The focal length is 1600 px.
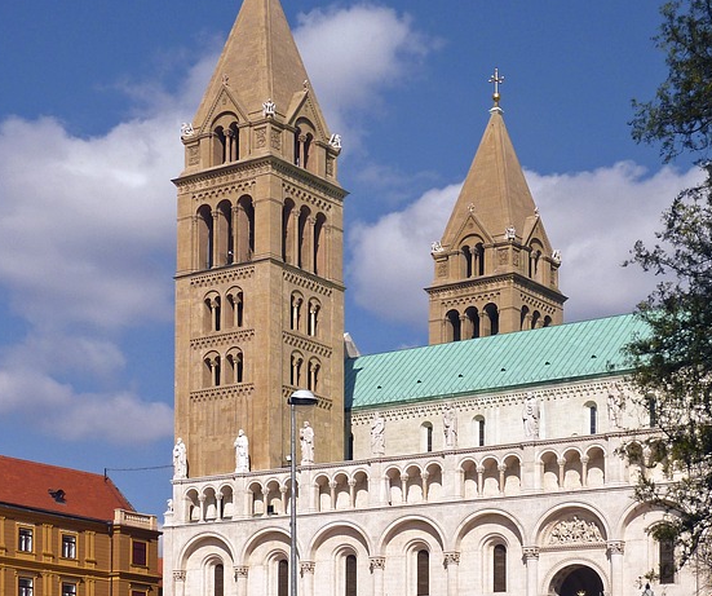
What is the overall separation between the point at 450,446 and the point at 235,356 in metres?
12.7

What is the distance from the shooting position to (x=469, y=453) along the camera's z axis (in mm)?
70423

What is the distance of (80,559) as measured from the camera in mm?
74096

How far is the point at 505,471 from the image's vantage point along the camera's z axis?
2732 inches

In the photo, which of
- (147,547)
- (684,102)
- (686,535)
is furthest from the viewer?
(147,547)

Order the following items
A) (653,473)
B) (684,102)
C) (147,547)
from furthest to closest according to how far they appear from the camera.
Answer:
1. (147,547)
2. (653,473)
3. (684,102)

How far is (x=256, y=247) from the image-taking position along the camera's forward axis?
257 ft

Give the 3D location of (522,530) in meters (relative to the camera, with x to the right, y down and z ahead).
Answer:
(7.01, 9.79, 67.10)

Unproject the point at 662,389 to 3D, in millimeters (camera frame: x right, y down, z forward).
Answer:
(5509, 1651, 28601)

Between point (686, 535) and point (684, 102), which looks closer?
point (684, 102)

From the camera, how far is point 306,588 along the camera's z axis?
241 feet

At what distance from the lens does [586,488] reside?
66.0 m

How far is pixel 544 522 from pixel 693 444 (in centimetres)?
4105

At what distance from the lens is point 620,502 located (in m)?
64.5

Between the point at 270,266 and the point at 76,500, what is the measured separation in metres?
14.4

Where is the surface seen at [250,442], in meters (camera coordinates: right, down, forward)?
(-5.03, 6.88, 76.04)

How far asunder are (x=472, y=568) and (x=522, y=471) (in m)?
4.73

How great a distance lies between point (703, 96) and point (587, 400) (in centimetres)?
4966

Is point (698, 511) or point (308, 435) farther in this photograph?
point (308, 435)

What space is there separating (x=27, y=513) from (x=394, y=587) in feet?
54.7

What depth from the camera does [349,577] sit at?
73.1 m

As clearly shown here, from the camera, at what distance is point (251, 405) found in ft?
251

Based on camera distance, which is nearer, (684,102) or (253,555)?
(684,102)
